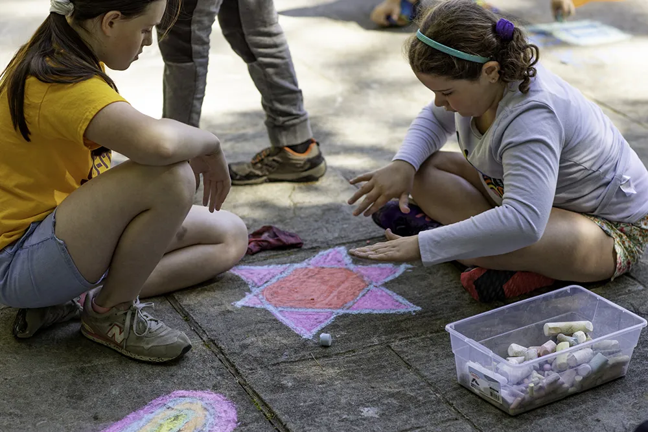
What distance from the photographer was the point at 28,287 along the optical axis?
212 centimetres

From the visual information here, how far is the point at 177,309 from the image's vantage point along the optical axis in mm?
2510

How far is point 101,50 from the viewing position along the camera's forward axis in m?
2.09

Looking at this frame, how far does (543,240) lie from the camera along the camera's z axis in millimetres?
2477

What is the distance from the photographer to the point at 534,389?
6.57 feet

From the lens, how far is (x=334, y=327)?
2.44 metres

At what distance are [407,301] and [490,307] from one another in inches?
10.5

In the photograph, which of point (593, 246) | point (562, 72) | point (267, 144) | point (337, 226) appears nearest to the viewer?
point (593, 246)

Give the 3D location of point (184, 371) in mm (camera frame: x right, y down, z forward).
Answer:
(-386, 429, 2201)

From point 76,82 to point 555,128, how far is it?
4.37 feet

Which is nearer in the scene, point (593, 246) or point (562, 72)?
point (593, 246)

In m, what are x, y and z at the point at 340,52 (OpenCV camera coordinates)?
(0.11, -1.05, 5.11)

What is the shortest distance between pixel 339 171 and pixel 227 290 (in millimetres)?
1091

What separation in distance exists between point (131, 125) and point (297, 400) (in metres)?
0.82

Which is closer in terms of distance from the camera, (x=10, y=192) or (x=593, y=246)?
(x=10, y=192)

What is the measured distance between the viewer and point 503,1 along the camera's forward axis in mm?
6207

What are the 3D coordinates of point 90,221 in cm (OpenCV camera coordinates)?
(-61, 1, 207)

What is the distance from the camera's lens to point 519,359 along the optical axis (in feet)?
6.79

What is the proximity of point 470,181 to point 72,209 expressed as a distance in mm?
1424

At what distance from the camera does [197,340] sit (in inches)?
92.2

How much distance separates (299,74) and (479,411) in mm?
3005

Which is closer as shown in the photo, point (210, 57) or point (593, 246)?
point (593, 246)

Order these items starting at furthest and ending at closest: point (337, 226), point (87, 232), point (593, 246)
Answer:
point (337, 226), point (593, 246), point (87, 232)
